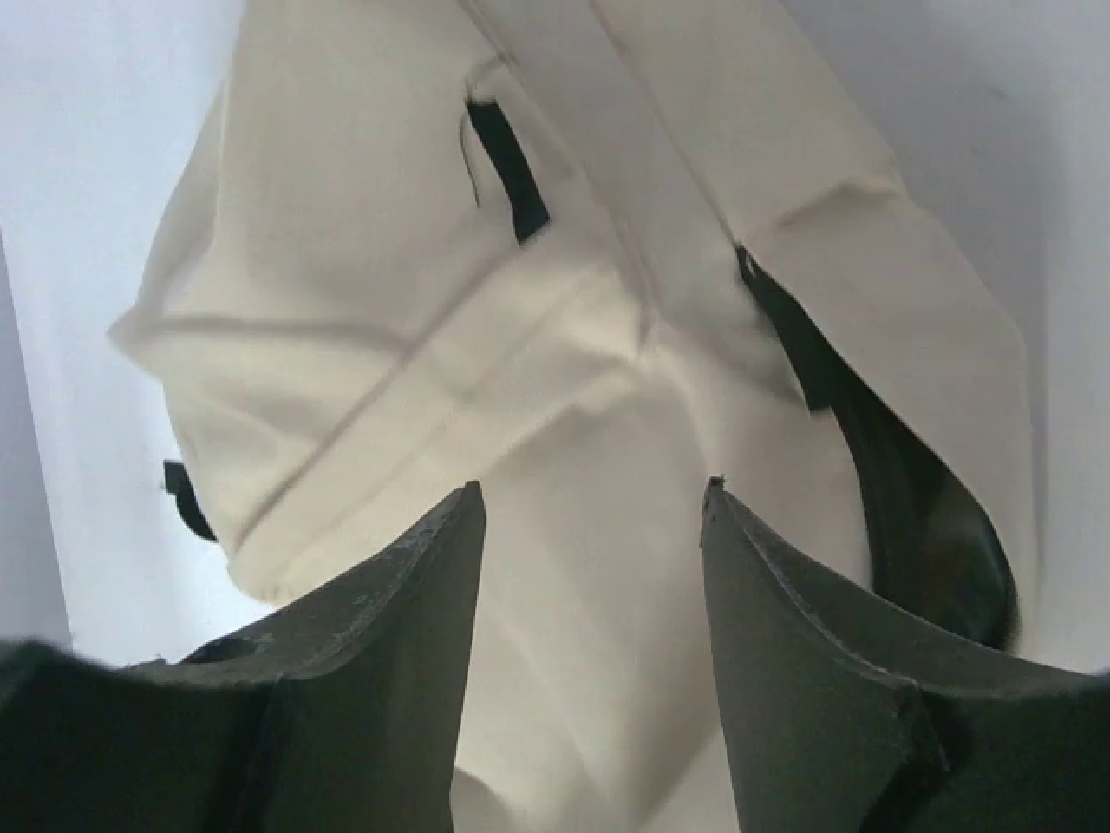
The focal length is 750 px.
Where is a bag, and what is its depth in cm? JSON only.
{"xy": [514, 190], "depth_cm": 21.1}
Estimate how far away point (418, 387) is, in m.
0.214
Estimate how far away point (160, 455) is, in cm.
57.8
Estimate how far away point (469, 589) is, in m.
0.132
